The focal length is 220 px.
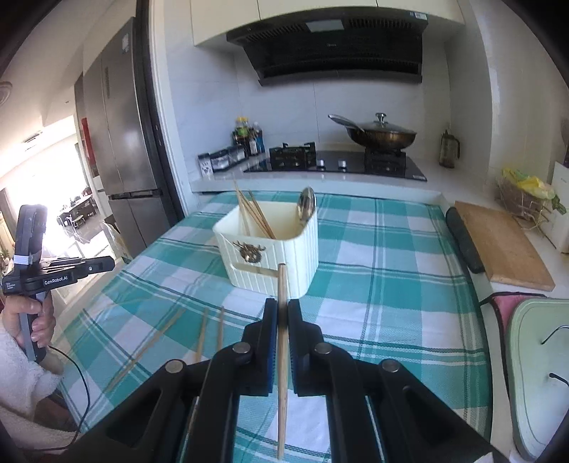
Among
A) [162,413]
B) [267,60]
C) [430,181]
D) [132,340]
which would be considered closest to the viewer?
[162,413]

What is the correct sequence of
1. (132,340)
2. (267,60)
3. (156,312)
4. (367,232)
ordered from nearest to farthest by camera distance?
(132,340), (156,312), (367,232), (267,60)

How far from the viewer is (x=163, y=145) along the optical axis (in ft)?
2.544

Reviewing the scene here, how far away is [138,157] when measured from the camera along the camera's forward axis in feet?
2.922

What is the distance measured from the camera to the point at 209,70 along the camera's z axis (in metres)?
0.842

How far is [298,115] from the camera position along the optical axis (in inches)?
43.32

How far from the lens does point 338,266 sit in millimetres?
429

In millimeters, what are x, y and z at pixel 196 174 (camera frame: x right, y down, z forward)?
(-404, -345, 955)

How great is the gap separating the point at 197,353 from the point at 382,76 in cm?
126.0

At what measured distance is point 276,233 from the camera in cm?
43.2

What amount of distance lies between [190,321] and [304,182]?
1.881ft

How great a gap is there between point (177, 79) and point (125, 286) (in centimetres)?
88.5

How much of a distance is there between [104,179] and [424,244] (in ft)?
6.142

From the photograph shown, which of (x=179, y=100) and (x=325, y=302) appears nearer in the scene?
(x=325, y=302)

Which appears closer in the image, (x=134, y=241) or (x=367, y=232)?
(x=367, y=232)

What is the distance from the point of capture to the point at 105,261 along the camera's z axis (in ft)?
0.722

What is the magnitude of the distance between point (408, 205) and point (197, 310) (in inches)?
25.41

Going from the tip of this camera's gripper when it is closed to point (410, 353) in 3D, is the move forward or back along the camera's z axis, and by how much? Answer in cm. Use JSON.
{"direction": "forward", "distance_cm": 11.7}

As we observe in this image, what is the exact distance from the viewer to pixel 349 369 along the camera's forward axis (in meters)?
0.065

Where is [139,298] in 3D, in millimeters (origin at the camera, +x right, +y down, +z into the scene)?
(-319, 117, 408)

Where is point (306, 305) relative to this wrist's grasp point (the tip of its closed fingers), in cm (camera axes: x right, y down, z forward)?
(4.3, 6.3, 23.2)

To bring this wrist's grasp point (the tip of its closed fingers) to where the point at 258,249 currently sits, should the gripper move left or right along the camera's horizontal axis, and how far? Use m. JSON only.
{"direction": "left", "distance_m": 0.035}

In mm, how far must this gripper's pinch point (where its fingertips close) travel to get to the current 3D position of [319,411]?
190

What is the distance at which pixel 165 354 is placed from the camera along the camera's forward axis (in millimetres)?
294

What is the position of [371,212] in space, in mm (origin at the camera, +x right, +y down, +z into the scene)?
(267, -101, 598)

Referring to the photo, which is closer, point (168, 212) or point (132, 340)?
point (132, 340)

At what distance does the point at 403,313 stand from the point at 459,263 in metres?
0.206
